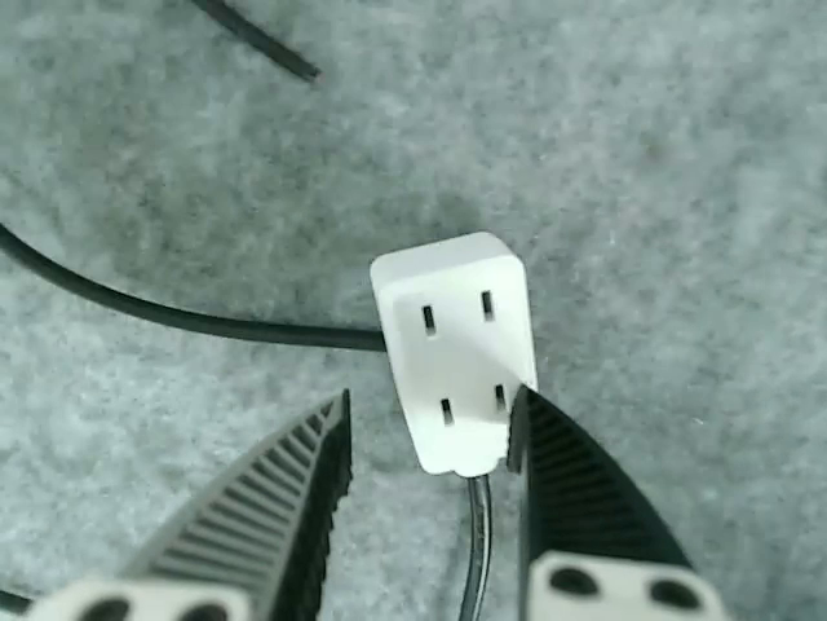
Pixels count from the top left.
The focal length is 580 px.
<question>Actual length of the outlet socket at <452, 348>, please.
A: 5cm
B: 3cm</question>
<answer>A</answer>
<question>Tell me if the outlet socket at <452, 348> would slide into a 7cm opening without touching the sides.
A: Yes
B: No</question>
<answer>A</answer>
